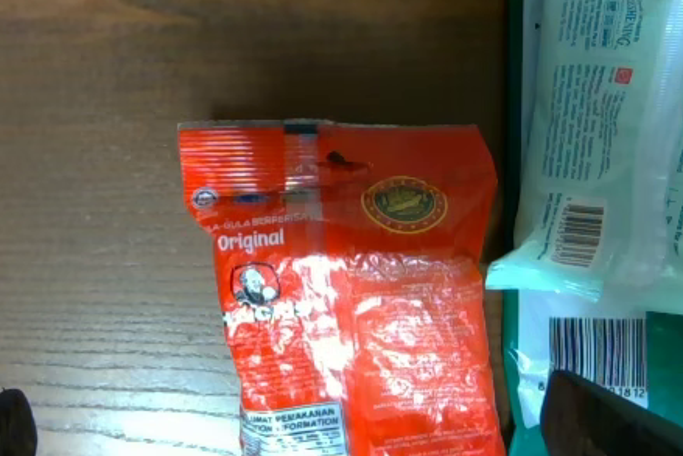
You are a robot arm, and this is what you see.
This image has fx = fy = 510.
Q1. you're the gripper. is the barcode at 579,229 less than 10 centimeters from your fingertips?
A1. No

